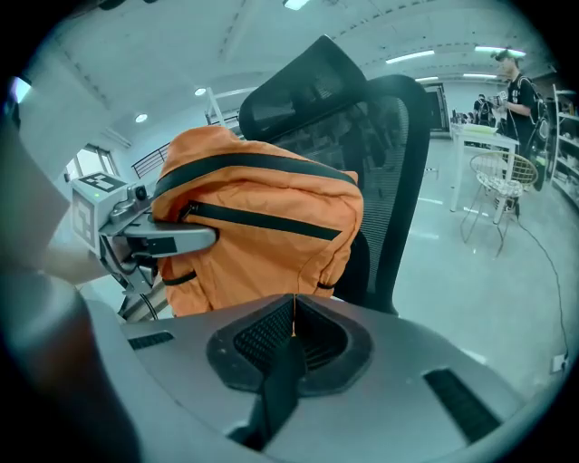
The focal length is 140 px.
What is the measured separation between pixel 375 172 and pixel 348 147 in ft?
0.256

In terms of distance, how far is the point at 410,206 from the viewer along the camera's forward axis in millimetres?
182

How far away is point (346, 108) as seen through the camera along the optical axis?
0.197m

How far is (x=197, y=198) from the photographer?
13.4 centimetres

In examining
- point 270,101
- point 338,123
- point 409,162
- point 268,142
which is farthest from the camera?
point 268,142

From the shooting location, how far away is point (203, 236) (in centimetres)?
13.7

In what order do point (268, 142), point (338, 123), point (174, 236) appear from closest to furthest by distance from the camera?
point (174, 236) < point (338, 123) < point (268, 142)

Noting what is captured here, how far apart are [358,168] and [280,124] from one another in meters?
0.234

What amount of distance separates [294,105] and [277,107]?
0.169 feet

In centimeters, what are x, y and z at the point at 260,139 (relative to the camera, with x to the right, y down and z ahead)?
(-8.7, -27.1, 35.0)

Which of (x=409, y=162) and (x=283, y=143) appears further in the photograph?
(x=283, y=143)

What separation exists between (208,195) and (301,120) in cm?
28.9

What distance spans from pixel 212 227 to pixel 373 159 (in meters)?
0.287

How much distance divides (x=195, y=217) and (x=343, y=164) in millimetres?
284

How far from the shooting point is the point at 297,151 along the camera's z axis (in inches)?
12.81

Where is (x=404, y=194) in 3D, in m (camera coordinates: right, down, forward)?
(0.195, -0.062, 0.184)

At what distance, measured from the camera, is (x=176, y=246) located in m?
0.126

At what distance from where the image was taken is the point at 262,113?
0.293m

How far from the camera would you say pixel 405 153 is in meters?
0.165

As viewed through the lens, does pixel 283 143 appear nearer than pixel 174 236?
No

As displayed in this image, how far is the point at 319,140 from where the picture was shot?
27.5 centimetres

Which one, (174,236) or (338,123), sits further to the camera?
(338,123)

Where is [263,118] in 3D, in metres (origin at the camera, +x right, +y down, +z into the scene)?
(-0.073, -0.306, 0.301)
